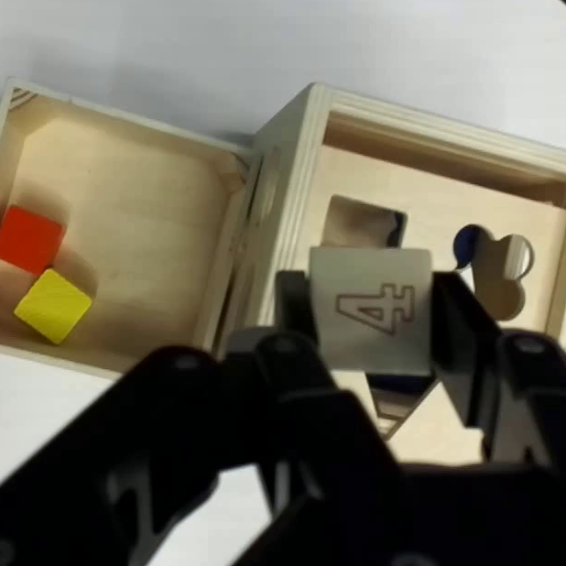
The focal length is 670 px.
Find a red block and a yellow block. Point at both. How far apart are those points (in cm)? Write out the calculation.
Red block: at (27, 237), depth ~ 35.9 cm
Yellow block: at (53, 306), depth ~ 36.1 cm
Offset in the image plane ~ 3.9 cm
Depth offset = 36.1 - 35.9 = 0.2 cm
Total distance = sqrt(offset in the image plane**2 + depth offset**2) = sqrt(3.9**2 + 0.2**2) = 3.9 cm
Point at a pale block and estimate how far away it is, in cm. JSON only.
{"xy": [370, 353], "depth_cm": 16.2}
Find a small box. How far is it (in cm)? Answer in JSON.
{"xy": [146, 208], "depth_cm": 40.0}
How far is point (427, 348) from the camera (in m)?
0.160
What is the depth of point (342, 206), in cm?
29.3
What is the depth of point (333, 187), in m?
0.285
